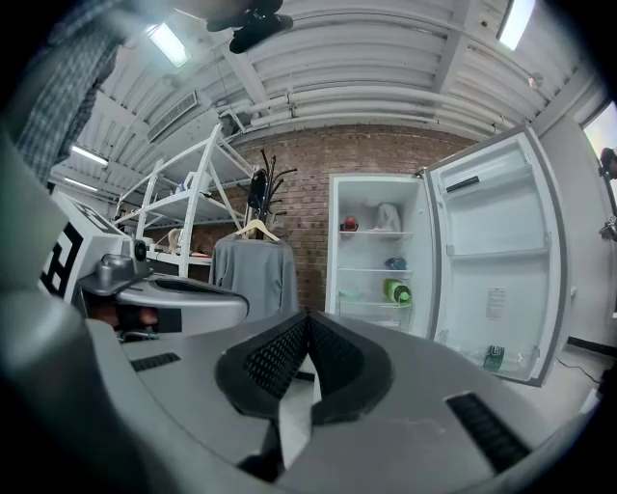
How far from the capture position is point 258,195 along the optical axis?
2.939 ft

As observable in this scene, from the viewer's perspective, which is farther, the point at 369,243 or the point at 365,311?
the point at 369,243

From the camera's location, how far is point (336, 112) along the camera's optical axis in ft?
3.865

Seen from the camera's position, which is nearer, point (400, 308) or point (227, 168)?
point (400, 308)

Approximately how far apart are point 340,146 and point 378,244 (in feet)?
3.543

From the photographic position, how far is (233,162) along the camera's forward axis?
1097mm

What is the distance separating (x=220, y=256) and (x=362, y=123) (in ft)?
6.149

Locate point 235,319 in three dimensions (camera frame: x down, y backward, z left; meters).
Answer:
(0.061, -0.103, 0.059)

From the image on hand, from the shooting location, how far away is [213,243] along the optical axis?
4.782 ft

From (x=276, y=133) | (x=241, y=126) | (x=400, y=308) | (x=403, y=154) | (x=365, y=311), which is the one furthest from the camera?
(x=276, y=133)

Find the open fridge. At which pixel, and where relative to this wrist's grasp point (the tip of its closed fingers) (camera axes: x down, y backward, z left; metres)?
[335,271], offset (0.064, -0.512, -0.119)

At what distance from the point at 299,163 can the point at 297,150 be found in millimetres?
200

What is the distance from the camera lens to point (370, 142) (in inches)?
49.42

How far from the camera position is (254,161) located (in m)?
1.542

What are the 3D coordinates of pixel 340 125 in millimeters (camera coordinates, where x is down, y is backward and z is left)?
(-1344, -1366, -359)

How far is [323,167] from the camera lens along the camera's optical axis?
132.3cm

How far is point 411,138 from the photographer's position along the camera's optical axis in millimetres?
1168

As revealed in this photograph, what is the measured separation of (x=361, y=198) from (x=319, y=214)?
1.597 ft
